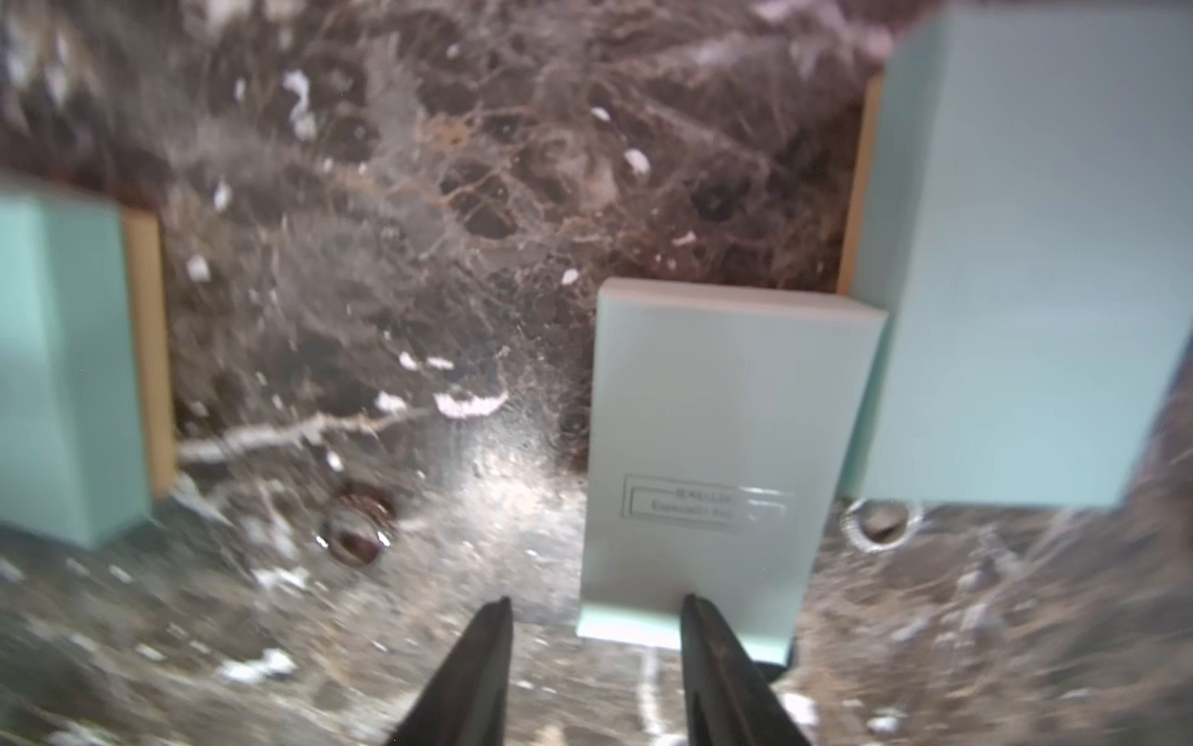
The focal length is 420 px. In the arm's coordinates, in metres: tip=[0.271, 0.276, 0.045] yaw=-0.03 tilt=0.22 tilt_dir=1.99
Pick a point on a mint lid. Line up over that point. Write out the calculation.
Mint lid: at (729, 419)
Going straight down, the gripper lands at: (594, 610)
Offset right in the image ≈ 0.026 m
Offset up in the image ≈ 0.046 m
Image right, in the arm's axes = (cos(yaw), sin(yaw)) = (cos(-0.03), sin(-0.03)) = (1.000, -0.030)
Image up, in the arm's axes = (-sin(yaw), cos(yaw)) = (0.030, 1.000)
Move = offset right × image right + offset up × image up = 0.026 × (1.000, -0.030) + 0.046 × (0.030, 1.000) = (0.027, 0.045) m
New position = tip + move = (0.271, 0.276) + (0.027, 0.045) = (0.298, 0.321) m
Distance to move = √(0.027² + 0.045²) = 0.052 m
Lined up to begin with (within 0.02 m)? 0.052 ≥ 0.02, so no
